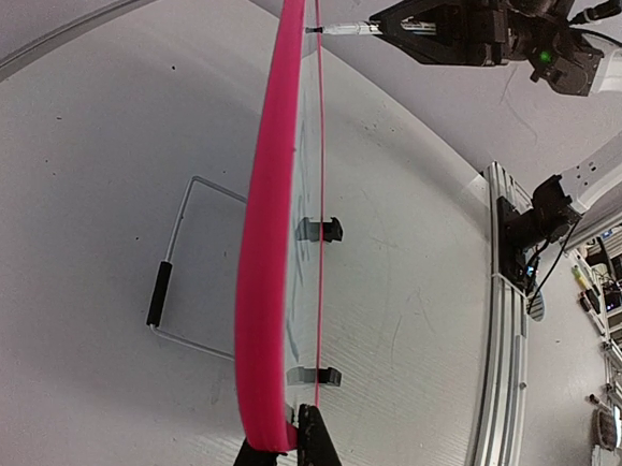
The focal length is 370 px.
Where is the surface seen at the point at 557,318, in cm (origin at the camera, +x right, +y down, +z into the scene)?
(49.4, 16.8, 60.7)

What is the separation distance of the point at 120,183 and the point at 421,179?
17.46 inches

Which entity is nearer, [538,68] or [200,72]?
[538,68]

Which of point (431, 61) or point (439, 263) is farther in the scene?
point (439, 263)

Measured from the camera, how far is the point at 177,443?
0.234 metres

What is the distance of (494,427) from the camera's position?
391mm

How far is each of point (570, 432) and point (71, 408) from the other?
745 millimetres

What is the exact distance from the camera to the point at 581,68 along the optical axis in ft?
0.930

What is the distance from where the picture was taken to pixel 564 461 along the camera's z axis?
44.1 centimetres

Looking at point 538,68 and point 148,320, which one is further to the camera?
point 538,68

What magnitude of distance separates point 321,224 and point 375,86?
383 mm

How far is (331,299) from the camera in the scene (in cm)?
37.2

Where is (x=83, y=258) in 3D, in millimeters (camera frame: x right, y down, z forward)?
(-188, 21, 261)

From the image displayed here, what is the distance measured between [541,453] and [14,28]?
951 mm

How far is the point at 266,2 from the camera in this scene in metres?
0.599

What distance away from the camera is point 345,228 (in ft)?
1.413

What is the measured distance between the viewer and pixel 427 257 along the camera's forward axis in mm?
483

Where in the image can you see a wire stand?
(159, 293)
